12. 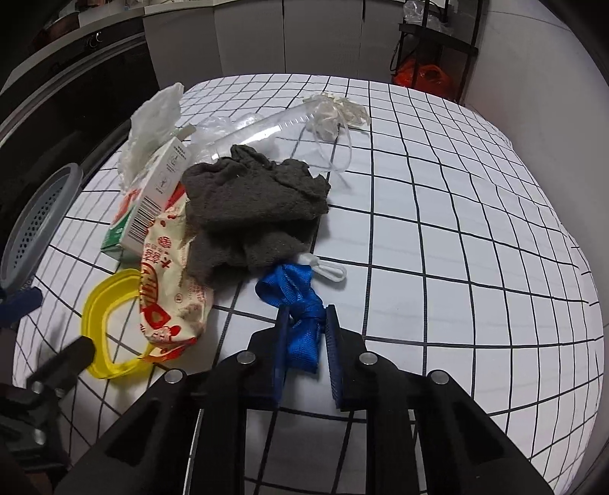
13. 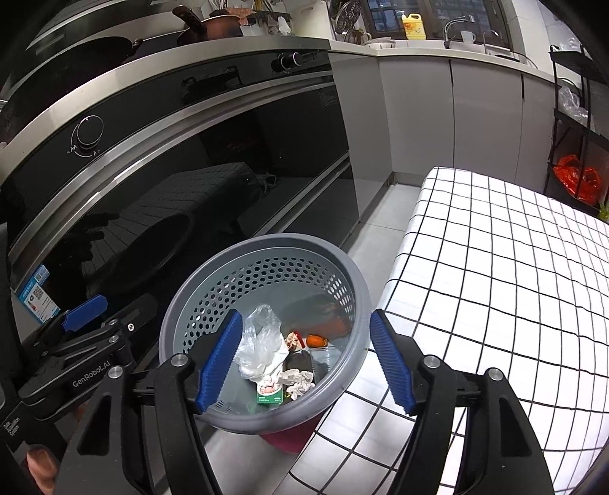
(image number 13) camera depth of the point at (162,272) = 336 mm
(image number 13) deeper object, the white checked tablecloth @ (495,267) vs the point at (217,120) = the point at (217,120)
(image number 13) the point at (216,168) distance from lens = 368 mm
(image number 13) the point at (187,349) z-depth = 281 mm
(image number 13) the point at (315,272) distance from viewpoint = 342 mm
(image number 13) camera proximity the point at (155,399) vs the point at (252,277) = the point at (155,399)
